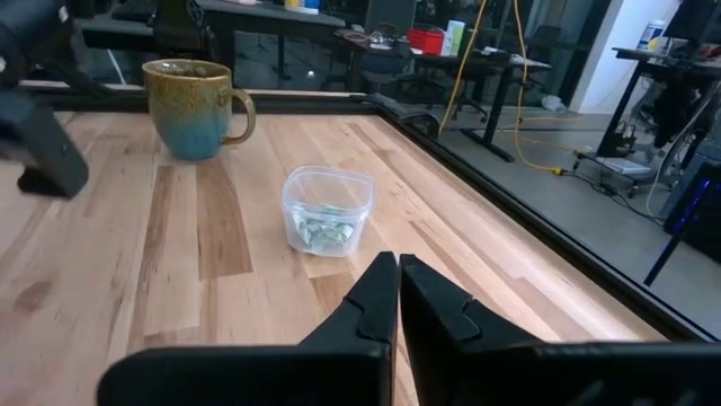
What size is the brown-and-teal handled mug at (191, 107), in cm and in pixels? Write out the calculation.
Physical size ~ 12.1 cm
Endpoints: (151, 115), (249, 97)
Apparent size = sqrt((249 - 151)**2 + (115 - 97)**2) = 100 px
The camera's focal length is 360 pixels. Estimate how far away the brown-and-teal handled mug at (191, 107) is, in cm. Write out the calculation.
Depth = focal length * physical size / apparent size = 360 * 12.1 / 100 = 43.6 cm
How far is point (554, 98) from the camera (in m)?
4.543
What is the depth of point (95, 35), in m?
1.013
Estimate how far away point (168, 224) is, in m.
0.357
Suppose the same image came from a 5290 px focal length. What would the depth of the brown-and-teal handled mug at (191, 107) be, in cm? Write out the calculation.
Depth = focal length * physical size / apparent size = 5290 * 12.1 / 100 = 640.1 cm
